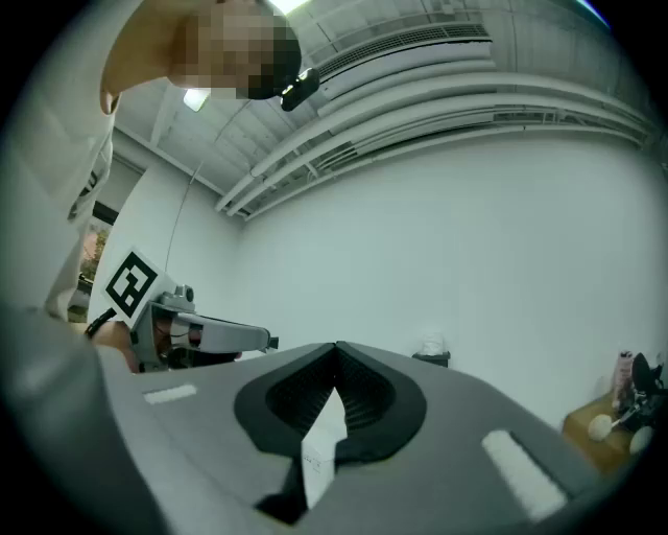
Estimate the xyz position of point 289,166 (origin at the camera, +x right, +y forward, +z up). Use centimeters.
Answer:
(-43.6, 133.8, 94.0)

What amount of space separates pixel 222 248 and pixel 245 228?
47.9 cm

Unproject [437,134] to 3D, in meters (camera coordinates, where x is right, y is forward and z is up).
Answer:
(0.821, 0.914, 1.047)

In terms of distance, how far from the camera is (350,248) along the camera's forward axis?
1085 millimetres

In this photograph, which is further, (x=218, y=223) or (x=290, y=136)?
(x=218, y=223)

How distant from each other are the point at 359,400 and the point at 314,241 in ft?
4.152

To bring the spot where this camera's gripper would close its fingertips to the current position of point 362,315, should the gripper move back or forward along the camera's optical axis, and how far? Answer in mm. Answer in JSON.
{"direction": "forward", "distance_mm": 766}

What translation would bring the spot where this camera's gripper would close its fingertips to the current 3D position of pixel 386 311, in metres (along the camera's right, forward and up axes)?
(0.284, 0.703, -0.200)

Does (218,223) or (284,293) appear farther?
(218,223)

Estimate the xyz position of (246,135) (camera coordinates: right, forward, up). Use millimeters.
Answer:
(-966, 1303, 1418)

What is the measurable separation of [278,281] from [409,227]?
3.762 ft

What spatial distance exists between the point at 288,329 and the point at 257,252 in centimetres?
108.6

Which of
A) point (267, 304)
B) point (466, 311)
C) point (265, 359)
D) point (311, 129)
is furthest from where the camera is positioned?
point (267, 304)

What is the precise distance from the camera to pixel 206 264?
1.733 metres

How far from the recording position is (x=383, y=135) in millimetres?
1057

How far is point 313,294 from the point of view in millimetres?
1109

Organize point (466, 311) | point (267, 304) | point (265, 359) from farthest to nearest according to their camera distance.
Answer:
1. point (267, 304)
2. point (466, 311)
3. point (265, 359)

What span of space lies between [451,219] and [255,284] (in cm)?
178.3

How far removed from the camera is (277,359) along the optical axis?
0.251ft

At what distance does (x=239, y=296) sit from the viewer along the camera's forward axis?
5.512 ft

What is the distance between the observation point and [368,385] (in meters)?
0.070

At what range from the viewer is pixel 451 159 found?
0.891m

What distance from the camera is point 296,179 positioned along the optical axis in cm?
193.1

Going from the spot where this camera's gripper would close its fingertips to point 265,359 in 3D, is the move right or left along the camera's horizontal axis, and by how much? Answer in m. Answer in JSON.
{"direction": "left", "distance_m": 0.031}

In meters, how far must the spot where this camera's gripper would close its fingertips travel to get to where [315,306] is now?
0.993

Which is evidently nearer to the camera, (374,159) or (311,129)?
(311,129)

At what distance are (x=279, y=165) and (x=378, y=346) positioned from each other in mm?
1958
